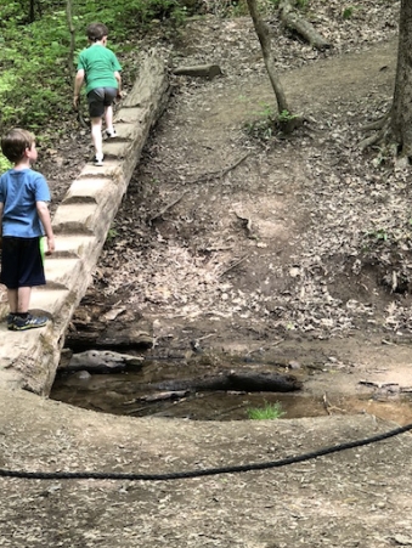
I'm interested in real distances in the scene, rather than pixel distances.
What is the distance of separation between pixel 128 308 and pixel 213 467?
412 centimetres

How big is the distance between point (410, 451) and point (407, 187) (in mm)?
5286

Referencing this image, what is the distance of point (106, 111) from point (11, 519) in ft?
23.1

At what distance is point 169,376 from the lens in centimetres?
710

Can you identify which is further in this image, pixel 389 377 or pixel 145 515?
pixel 389 377

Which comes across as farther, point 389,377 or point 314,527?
point 389,377

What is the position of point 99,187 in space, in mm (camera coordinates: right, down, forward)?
(-1300, -1049, 8903)

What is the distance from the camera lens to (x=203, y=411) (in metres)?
6.38

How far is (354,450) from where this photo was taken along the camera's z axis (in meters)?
4.66

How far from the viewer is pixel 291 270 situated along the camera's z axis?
8.60 metres

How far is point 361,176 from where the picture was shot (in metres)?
9.70

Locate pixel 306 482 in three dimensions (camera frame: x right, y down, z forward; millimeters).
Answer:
(567, 1170, 4259)

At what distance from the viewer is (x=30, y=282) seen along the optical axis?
6201mm

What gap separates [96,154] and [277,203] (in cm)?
244

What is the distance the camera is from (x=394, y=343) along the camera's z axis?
747cm

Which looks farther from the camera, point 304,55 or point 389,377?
point 304,55

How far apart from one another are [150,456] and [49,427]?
747mm

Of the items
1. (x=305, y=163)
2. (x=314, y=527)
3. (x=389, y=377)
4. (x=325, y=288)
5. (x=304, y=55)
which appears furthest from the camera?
(x=304, y=55)

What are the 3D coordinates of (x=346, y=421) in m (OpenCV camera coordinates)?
(0.95, 0.98, 5.07)

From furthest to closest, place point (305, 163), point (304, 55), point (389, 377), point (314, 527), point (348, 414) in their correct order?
point (304, 55) → point (305, 163) → point (389, 377) → point (348, 414) → point (314, 527)

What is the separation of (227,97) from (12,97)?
11.7ft

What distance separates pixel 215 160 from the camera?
34.7 ft

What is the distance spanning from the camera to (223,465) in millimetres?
4456
